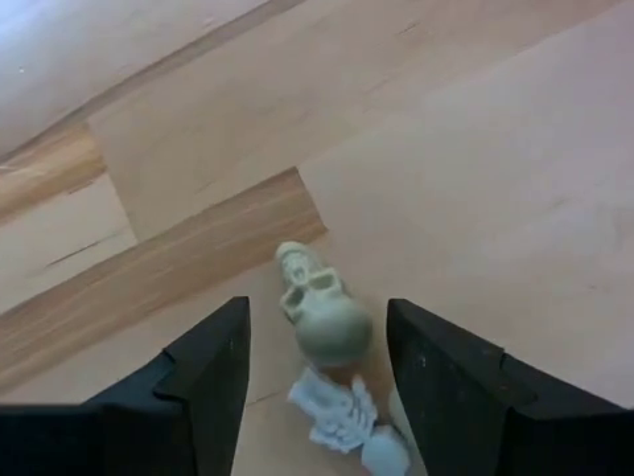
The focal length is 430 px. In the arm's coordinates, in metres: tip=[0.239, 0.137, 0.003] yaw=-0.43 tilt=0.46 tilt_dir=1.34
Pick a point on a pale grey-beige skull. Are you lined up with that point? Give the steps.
Pale grey-beige skull: pixel (320, 315)
Going straight down, the gripper lands at: (320, 316)
Error right in the image ≈ 0.000 m
Error up in the image ≈ 0.000 m
Image right, in the arm's axes = (cos(yaw), sin(yaw)) = (cos(-0.43), sin(-0.43)) = (0.909, -0.417)
Image up, in the arm's axes = (-sin(yaw), cos(yaw)) = (0.417, 0.909)
Move = error right × image right + error up × image up = 0.000 × (0.909, -0.417) + 0.000 × (0.417, 0.909) = (0.000, 0.000) m
Goal = tip + move = (0.239, 0.137) + (0.000, 0.000) = (0.239, 0.137) m
Distance to move = √(0.000² + 0.000²) = 0.000 m
Lined up (within 0.02 m)? 0.000 < 0.02, so yes
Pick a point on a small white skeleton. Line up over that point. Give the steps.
Small white skeleton: pixel (342, 413)
Going straight down, the gripper lands at: (320, 316)
Error right in the image ≈ 0.005 m
Error up in the image ≈ -0.024 m
Image right, in the arm's axes = (cos(yaw), sin(yaw)) = (cos(-0.43), sin(-0.43)) = (0.909, -0.417)
Image up, in the arm's axes = (-sin(yaw), cos(yaw)) = (0.417, 0.909)
Move = error right × image right + error up × image up = 0.005 × (0.909, -0.417) + (-0.024) × (0.417, 0.909) = (-0.005, -0.024) m
Goal = tip + move = (0.239, 0.137) + (-0.005, -0.024) = (0.234, 0.113) m
Distance to move = √((-0.005)² + (-0.024)²) = 0.025 m
Already lined up (within 0.02 m)? 0.025 ≥ 0.02, so no
